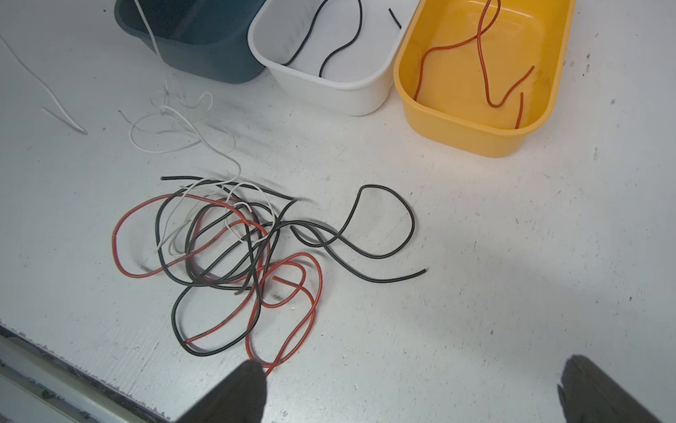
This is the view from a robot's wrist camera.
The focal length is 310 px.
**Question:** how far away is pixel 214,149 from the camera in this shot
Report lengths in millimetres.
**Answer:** 413 mm, roughly.

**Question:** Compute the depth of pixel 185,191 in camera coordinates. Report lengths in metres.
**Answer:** Its depth is about 0.389 m.

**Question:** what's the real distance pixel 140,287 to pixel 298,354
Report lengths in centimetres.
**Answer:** Approximately 18.9 cm.

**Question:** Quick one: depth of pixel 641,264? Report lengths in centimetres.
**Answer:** Around 24.4 cm.

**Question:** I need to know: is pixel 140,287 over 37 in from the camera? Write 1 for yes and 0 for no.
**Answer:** 0

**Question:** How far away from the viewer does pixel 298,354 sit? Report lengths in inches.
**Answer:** Approximately 12.0 in.

